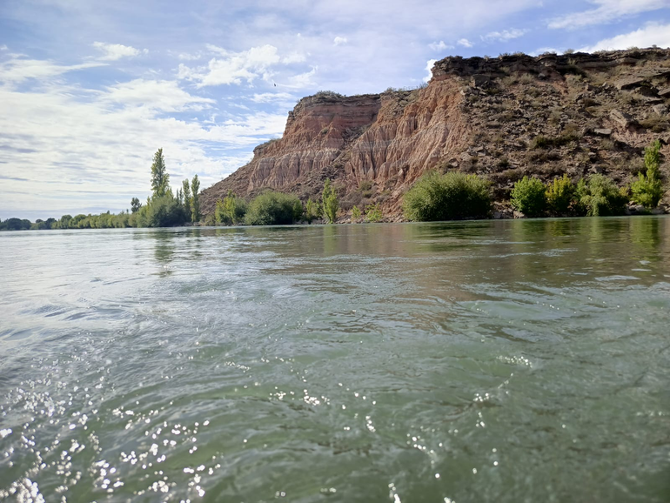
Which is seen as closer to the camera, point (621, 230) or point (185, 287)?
point (185, 287)

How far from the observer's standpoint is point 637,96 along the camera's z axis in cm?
6069

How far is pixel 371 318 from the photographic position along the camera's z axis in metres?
5.66

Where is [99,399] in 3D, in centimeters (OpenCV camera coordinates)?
(-186, 117, 347)

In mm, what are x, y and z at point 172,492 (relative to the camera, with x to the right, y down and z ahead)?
(-854, 1266, 2309)

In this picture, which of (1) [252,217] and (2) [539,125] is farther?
(1) [252,217]

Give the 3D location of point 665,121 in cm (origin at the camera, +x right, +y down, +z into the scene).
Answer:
(4266, -1681, 5669)

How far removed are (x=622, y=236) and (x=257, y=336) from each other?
1766 centimetres

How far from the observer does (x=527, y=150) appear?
192 ft

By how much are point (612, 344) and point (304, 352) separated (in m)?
2.98

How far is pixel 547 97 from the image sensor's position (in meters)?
65.8

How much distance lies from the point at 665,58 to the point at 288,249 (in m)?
77.8

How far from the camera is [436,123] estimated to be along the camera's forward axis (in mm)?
68312

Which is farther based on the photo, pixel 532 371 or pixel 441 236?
pixel 441 236

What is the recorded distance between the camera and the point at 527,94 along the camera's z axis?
6700 centimetres

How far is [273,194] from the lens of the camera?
75.0m

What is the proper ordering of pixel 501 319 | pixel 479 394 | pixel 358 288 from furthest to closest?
1. pixel 358 288
2. pixel 501 319
3. pixel 479 394

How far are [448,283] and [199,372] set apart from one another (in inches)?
208

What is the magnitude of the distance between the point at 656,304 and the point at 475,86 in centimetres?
7101

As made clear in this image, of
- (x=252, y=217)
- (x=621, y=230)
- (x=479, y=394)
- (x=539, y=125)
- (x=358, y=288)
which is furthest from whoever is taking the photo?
(x=252, y=217)

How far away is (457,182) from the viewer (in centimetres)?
5197

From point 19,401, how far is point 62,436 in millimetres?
947

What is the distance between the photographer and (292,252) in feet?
54.7
